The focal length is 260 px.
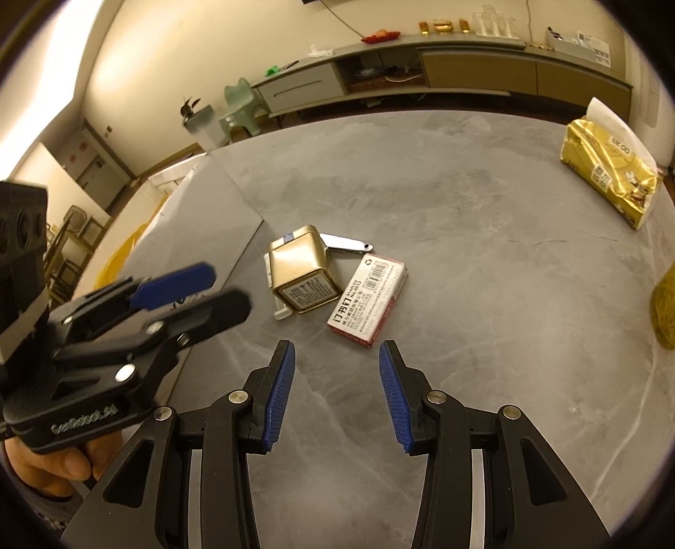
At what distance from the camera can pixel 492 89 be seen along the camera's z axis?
32.39 inches

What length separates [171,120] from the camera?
89.65 inches

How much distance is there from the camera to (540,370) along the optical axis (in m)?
0.13

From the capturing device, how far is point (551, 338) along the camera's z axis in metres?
0.14

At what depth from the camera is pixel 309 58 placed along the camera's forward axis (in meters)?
1.24

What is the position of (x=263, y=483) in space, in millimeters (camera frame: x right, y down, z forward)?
(-57, 165, 158)

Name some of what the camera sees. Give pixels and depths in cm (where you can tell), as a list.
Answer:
- gold tissue pack [608, 169]
- metal clip [346, 244]: 24.5 cm

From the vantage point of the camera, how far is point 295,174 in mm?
367

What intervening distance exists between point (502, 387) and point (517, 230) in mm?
138

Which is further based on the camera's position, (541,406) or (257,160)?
(257,160)

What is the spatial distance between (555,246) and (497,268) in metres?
0.07

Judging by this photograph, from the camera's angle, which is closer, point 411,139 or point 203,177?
point 203,177

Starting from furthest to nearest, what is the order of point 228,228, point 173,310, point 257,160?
point 257,160 > point 228,228 > point 173,310

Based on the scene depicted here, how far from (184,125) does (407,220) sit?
8.409 ft

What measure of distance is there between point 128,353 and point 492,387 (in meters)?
0.20

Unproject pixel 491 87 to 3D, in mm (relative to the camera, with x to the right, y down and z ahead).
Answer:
(751, -916, 814)

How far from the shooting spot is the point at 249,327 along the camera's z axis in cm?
24.6

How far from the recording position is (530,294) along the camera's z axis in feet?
0.53
